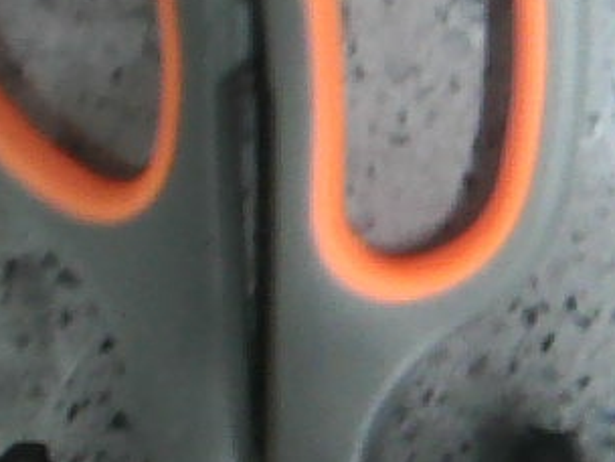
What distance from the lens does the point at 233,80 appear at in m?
0.11

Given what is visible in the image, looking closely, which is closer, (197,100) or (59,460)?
(197,100)

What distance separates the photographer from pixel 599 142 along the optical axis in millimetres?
115

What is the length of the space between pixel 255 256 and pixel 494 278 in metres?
0.03

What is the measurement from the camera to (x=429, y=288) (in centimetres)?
11.0

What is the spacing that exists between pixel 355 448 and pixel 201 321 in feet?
0.08

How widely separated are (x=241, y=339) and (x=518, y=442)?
0.04m

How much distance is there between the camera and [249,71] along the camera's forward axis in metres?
0.11

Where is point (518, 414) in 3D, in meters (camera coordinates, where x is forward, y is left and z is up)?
(0.123, -0.026, -0.022)

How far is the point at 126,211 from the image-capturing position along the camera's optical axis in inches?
4.41

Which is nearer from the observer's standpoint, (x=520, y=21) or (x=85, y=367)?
(x=520, y=21)

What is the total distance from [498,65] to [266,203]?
3.1cm

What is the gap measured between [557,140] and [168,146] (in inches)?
1.64

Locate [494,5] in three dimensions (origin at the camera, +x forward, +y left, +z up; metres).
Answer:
(0.112, -0.021, 0.025)

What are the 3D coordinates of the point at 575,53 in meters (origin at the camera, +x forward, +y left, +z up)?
(0.103, -0.027, 0.018)

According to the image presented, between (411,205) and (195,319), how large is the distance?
29 millimetres

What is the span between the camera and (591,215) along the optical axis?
0.12 meters

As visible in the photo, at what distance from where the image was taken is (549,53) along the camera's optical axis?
103mm

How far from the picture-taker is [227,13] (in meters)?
0.11

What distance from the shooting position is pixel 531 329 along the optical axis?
0.395ft
